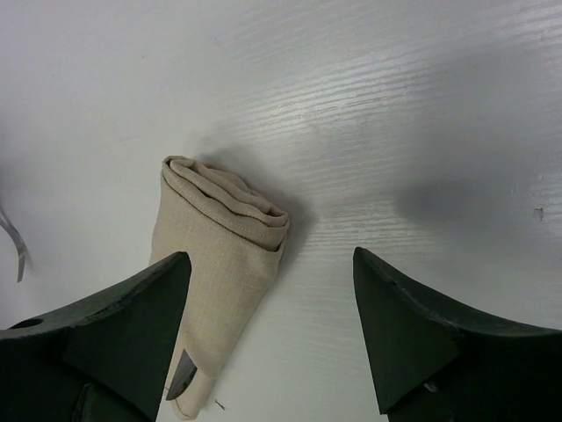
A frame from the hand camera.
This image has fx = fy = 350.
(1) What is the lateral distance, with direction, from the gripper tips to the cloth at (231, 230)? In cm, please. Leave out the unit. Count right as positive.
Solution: -2.3
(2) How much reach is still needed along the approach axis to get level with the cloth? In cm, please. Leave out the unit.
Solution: 3.4
